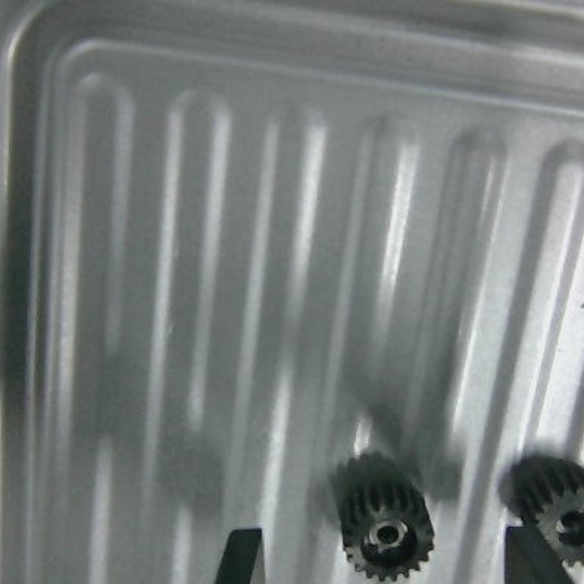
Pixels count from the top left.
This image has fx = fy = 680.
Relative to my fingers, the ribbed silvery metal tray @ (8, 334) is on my left.
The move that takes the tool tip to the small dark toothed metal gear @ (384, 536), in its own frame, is 0.001 m to the right, 0.005 m up and 0.004 m forward.
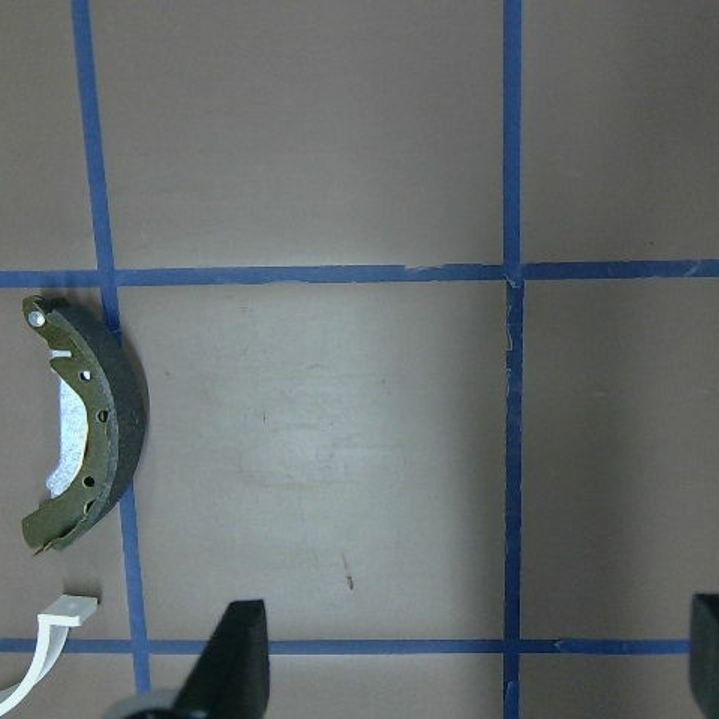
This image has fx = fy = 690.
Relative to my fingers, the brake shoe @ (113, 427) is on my left.
